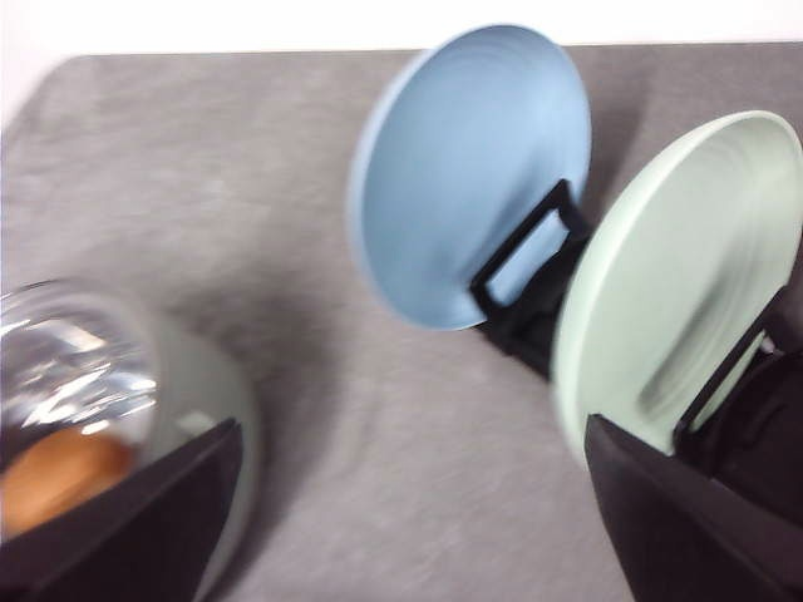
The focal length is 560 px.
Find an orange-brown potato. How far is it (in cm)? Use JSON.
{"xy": [55, 477], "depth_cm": 38.1}
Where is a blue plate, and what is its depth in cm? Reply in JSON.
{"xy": [472, 176], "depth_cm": 39.5}
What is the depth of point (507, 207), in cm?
42.1
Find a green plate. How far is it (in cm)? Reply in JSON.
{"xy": [678, 289], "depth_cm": 32.5}
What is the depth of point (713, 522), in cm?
7.9
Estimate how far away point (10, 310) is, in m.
0.39
